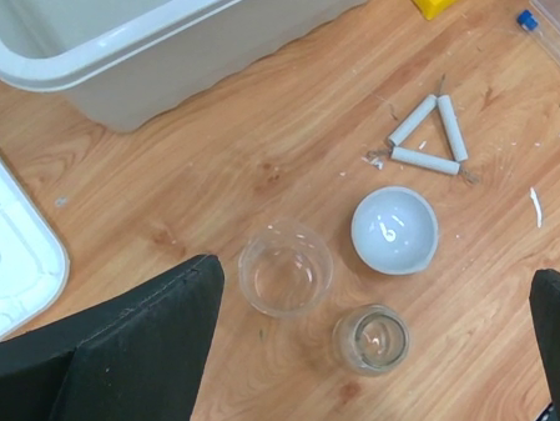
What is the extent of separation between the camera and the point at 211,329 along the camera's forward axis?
5.87 inches

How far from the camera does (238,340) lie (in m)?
0.39

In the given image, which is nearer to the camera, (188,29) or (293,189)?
(188,29)

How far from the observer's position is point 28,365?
7.9 centimetres

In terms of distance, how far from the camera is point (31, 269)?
15.63 inches

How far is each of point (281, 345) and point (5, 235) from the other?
202mm

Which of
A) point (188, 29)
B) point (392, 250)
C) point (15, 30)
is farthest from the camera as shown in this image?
point (392, 250)

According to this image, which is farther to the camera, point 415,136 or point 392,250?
point 415,136

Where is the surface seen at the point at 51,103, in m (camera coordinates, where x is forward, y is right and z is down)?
(0.432, -0.166, -0.080)

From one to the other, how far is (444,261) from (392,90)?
14.6 cm

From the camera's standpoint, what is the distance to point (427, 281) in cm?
40.0

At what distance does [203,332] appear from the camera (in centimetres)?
14.4

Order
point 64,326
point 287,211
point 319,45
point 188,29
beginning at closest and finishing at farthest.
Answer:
point 64,326, point 188,29, point 287,211, point 319,45

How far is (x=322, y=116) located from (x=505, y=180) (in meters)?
0.16

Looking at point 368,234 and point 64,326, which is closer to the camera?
point 64,326

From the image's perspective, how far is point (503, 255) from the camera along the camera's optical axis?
1.326 ft

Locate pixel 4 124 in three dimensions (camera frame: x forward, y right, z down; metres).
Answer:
(0.429, -0.196, -0.063)

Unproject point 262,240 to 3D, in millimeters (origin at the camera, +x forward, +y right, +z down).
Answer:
(408, -11, 22)

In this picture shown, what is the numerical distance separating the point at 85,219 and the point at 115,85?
12.2 cm

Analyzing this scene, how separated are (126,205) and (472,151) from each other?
270mm

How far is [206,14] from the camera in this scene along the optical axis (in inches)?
11.67

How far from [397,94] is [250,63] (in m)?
0.12

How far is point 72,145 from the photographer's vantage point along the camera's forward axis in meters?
0.42
